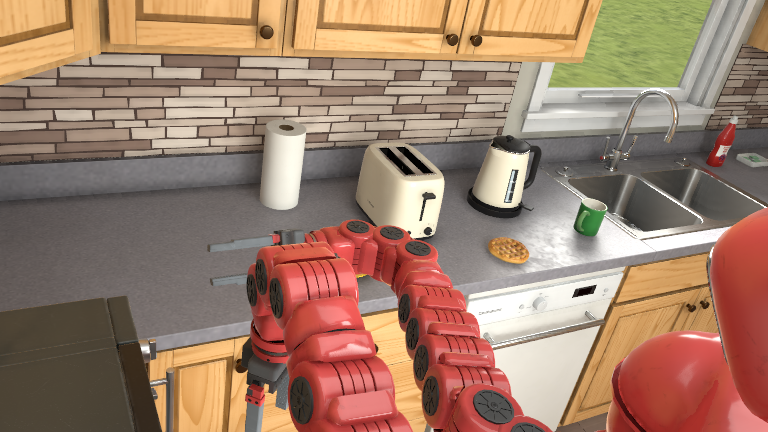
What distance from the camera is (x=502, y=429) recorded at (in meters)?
0.733

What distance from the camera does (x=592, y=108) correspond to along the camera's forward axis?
2491mm

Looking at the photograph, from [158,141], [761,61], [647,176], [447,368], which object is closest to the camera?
[447,368]

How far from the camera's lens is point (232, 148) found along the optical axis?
1892mm

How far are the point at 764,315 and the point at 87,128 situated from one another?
1658mm

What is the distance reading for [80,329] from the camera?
939mm

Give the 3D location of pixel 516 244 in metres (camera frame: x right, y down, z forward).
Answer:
(0.383, 0.082, 1.888)

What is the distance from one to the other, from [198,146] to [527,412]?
1.391 meters

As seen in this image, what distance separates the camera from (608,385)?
2.408 m

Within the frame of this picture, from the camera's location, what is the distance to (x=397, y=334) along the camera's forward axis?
171.5 centimetres

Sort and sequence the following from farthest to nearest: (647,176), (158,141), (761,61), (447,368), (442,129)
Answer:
(761,61), (647,176), (442,129), (158,141), (447,368)

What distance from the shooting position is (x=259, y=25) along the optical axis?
4.651 feet

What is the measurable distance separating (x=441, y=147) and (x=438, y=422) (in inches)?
59.79

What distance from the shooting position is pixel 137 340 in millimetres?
944

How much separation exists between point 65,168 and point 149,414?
1072mm

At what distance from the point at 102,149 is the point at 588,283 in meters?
1.441

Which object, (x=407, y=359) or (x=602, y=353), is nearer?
(x=407, y=359)

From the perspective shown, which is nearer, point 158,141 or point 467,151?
point 158,141

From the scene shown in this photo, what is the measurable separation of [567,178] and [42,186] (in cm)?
171.2

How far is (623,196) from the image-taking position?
2.571 metres

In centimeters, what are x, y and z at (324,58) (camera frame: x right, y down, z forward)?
(-17.1, -45.3, 187.8)

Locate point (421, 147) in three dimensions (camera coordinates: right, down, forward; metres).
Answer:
(0.125, -0.229, 2.186)

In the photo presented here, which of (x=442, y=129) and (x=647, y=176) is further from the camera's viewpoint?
(x=647, y=176)
